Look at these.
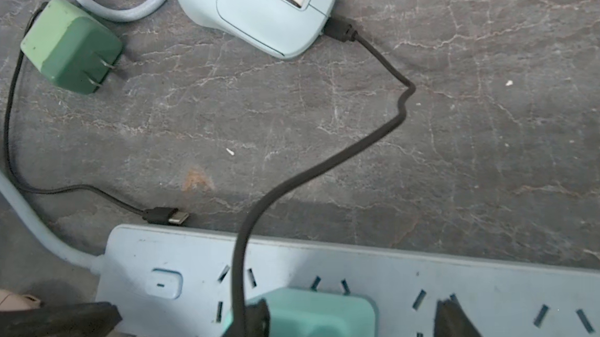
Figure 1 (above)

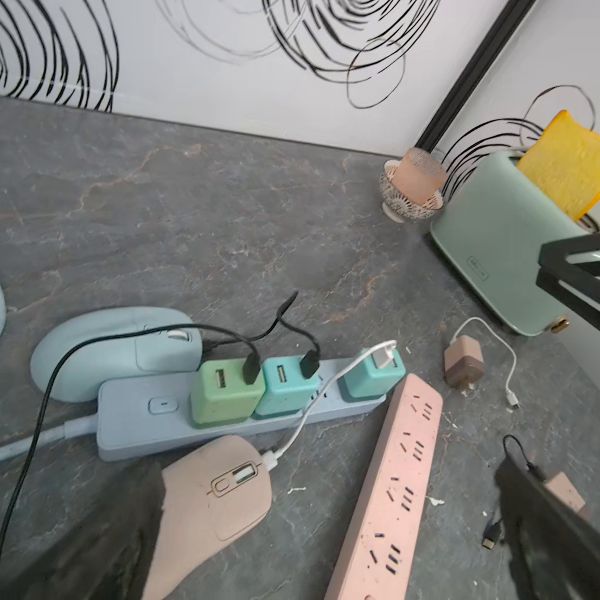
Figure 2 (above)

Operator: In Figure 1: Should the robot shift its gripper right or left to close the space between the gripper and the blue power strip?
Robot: right
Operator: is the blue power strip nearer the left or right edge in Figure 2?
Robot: left
